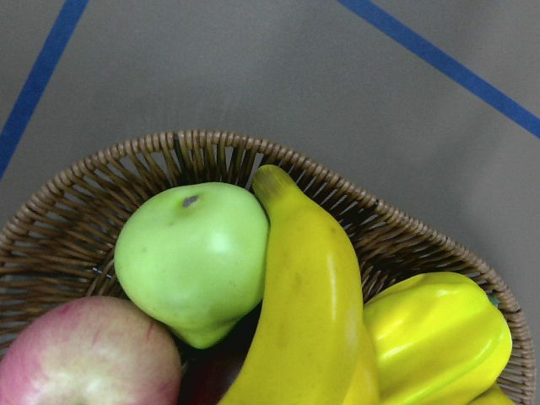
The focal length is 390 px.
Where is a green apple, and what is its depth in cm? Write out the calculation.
Position in the image: (190, 252)
Edge pixels: (143, 310), (255, 198)
Apparent size = √((255 − 143)² + (310 − 198)²) = 158 px
Physical size ≈ 6.8 cm
Depth = focal length × physical size / apparent size = 390 × 6.8 / 158 = 16.8 cm
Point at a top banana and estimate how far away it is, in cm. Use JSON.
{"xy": [305, 350], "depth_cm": 13.0}
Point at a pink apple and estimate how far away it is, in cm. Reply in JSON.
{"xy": [96, 350], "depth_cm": 16.1}
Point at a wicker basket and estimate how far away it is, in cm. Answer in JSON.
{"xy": [56, 242], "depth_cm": 19.7}
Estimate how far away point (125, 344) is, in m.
0.168
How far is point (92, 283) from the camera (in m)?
0.221
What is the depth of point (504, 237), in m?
0.255
